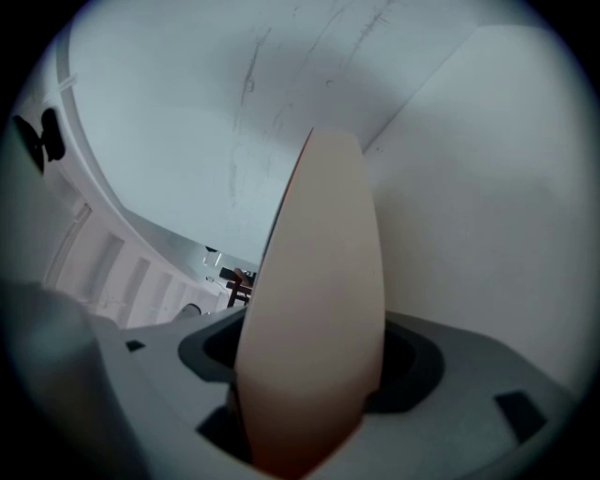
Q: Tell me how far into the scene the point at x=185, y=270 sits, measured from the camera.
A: 247.7 cm.
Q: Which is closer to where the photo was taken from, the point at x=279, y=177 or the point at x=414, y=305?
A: The point at x=414, y=305.
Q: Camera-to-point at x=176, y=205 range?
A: 57.0 cm.
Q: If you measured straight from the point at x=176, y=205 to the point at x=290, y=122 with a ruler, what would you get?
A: 69.3 cm.
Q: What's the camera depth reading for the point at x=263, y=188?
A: 42.6 cm.
